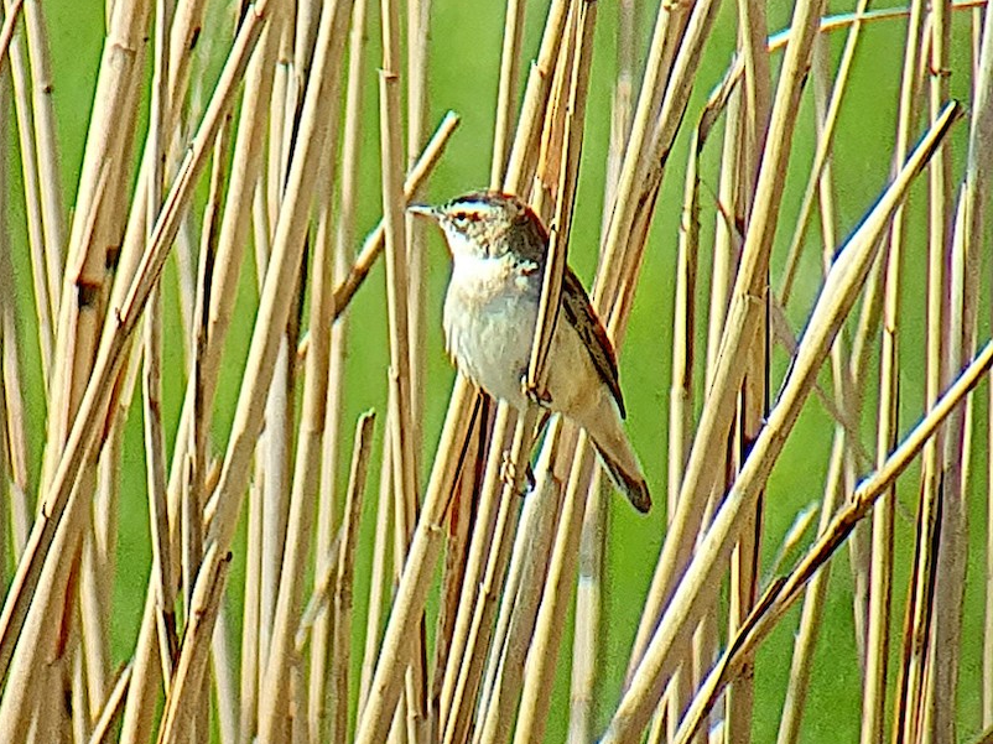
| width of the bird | 51 mm |
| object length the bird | 127 mm |
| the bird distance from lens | 865 mm |
